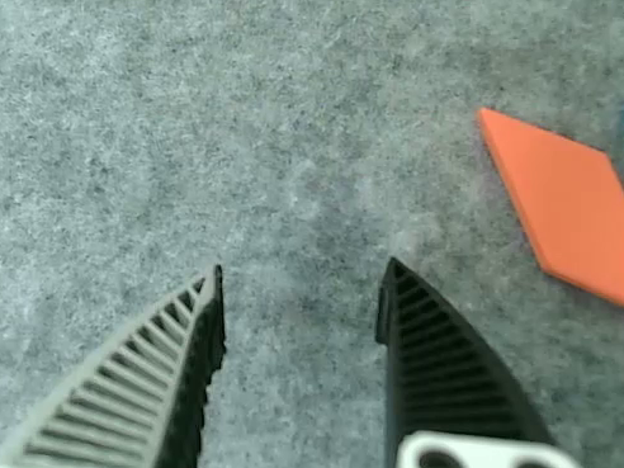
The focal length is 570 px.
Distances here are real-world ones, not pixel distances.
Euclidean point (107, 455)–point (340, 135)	0.12 meters
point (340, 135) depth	0.17 meters
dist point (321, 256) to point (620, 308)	0.08 meters
